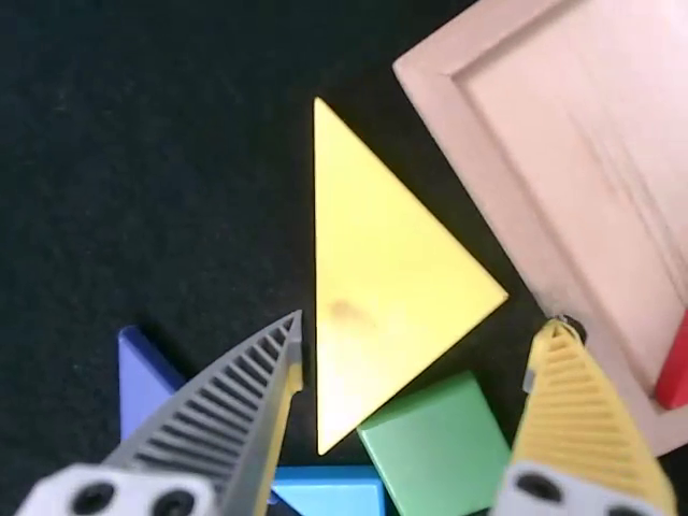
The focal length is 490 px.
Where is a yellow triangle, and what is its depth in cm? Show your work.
Position in the image: (402, 290)
Endpoints: (318, 276), (489, 274)
Apparent size = √((489 - 318)² + (276 - 274)²) = 171 px
Physical size ≈ 4.4 cm
Depth = focal length × physical size / apparent size = 490 × 4.4 / 171 = 12.6 cm
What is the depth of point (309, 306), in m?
0.138
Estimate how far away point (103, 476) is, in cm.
7.1
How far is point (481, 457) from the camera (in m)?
0.127
